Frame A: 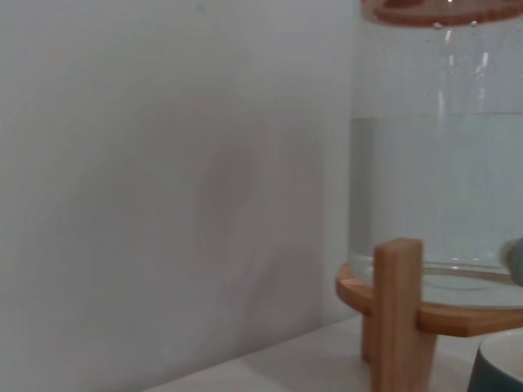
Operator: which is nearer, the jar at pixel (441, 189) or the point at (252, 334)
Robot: The jar at pixel (441, 189).
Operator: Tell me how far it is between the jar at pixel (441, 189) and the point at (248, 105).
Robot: 0.214 meters.
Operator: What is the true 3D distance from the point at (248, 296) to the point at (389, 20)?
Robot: 0.288 meters.
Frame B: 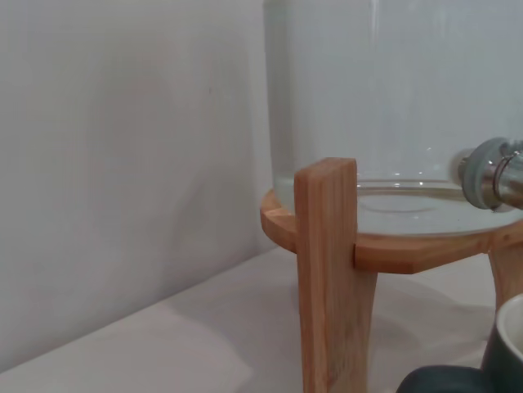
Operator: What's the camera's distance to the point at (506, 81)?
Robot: 0.236 meters.
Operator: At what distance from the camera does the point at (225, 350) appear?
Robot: 0.342 meters.
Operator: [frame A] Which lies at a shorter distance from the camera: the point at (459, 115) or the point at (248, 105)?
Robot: The point at (459, 115).
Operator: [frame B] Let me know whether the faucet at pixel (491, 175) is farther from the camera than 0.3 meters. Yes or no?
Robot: No.
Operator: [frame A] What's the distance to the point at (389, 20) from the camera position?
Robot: 0.326 meters.
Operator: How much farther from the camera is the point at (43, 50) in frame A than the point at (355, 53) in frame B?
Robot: 0.101 meters.
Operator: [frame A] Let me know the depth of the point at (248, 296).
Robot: 0.494 meters.
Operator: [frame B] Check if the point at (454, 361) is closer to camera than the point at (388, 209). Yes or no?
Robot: No.
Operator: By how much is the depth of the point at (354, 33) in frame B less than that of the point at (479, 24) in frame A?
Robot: 0.061 meters.
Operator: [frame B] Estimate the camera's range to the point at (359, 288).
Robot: 0.242 meters.
